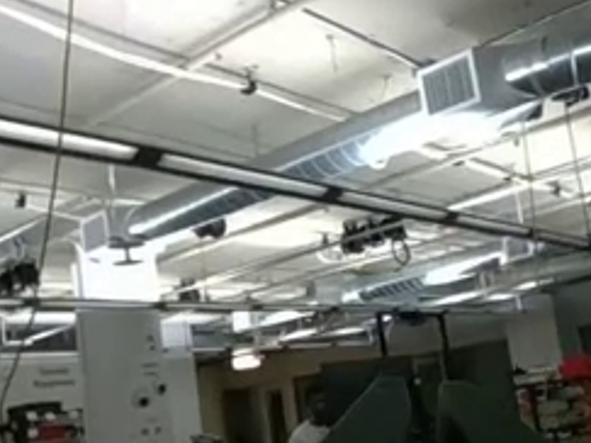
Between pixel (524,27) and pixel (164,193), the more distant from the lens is pixel (164,193).
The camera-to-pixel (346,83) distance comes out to 3.96 m.
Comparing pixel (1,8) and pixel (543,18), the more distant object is pixel (543,18).
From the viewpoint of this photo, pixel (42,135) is 3.52 m away.
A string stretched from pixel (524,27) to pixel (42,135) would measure 2.24 m.
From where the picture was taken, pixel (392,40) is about 3.64 m away.
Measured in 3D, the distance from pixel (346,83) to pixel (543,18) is 0.98 m.
